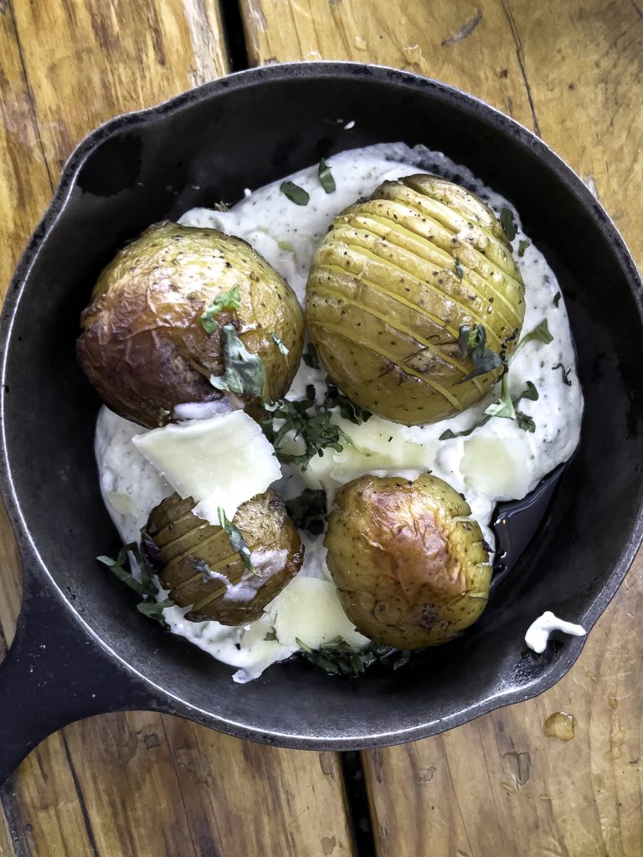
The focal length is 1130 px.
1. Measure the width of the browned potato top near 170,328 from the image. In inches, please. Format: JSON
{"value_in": 2.5}
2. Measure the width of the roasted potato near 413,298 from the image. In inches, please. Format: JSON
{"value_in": 2.5}
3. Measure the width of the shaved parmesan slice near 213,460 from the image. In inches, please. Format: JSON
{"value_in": 1.2}
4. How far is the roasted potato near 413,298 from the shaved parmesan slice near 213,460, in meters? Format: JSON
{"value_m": 0.075}
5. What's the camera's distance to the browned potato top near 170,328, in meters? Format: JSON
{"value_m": 0.316}
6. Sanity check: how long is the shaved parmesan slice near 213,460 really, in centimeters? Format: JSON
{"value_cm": 4.3}
